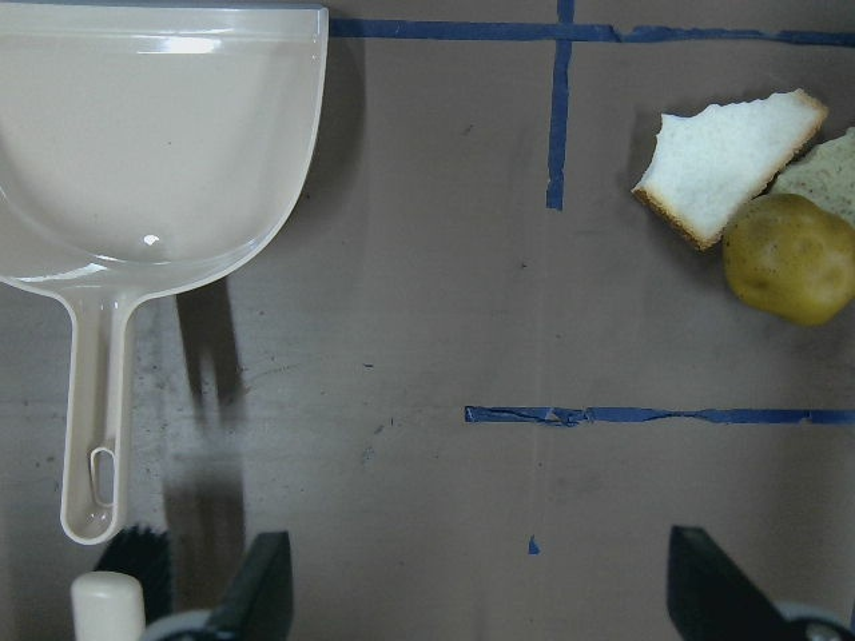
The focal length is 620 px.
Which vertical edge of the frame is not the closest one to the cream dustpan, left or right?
right
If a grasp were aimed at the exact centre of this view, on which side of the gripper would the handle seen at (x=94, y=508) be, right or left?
left
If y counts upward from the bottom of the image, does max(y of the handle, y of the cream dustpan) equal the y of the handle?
no
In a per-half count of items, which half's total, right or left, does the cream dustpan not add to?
right
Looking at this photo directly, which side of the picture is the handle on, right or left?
left
